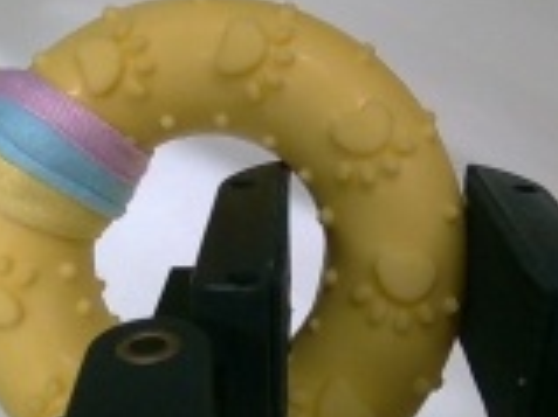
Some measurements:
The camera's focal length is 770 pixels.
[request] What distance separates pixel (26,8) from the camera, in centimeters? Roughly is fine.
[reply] Roughly 28 cm.
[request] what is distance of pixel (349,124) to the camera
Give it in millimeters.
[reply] It's 94 mm away.
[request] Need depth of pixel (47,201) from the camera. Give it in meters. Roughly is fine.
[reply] Maybe 0.10 m.
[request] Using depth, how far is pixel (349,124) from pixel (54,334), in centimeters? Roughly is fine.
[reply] approx 5 cm
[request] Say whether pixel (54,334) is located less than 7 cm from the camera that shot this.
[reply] No
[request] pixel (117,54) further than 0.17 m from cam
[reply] No
